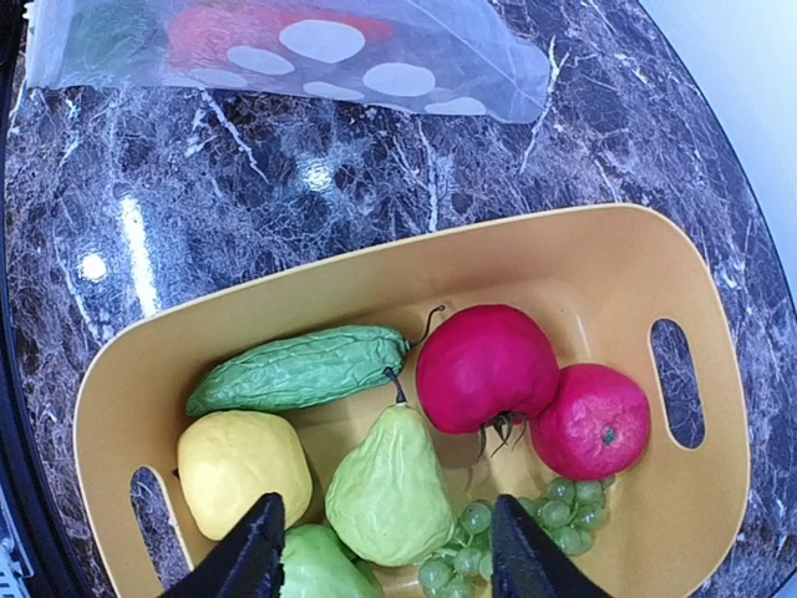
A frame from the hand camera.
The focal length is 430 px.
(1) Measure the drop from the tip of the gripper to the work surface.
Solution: 17.3 cm
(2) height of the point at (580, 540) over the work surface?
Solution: 4.5 cm
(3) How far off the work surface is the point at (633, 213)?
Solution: 11.6 cm
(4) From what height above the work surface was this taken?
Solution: 27.4 cm
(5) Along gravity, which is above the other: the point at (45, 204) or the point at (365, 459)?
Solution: the point at (365, 459)
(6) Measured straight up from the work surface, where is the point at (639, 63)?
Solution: 0.0 cm
